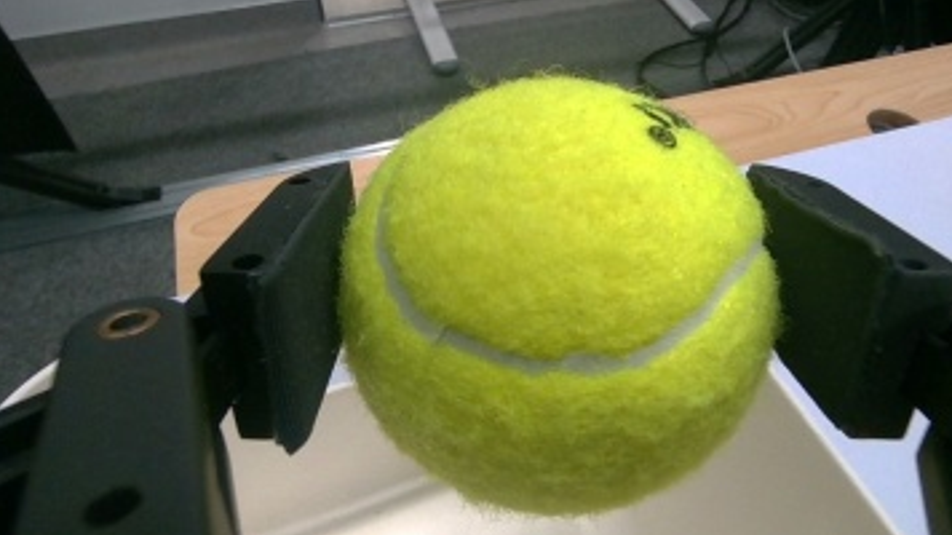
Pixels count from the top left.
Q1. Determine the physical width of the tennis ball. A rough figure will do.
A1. Looks like 5 cm.

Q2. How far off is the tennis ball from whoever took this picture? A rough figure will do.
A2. Somewhere near 6 cm.

